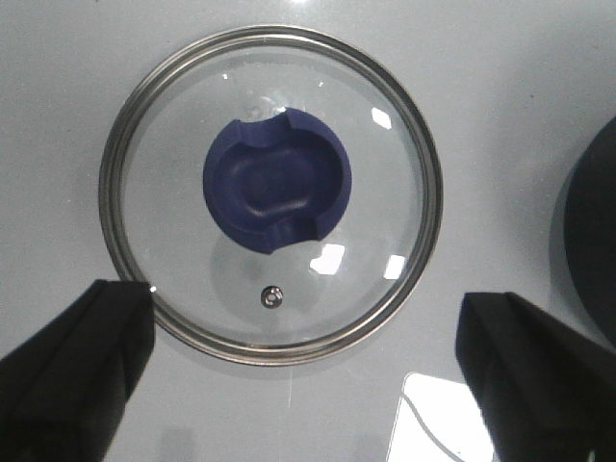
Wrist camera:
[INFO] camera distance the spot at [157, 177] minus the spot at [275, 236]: 5.1 cm
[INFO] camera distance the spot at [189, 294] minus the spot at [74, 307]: 14.9 cm
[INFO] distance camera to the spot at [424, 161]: 25.2 cm
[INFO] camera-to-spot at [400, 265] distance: 25.0 cm
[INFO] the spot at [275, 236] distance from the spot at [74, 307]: 10.7 cm
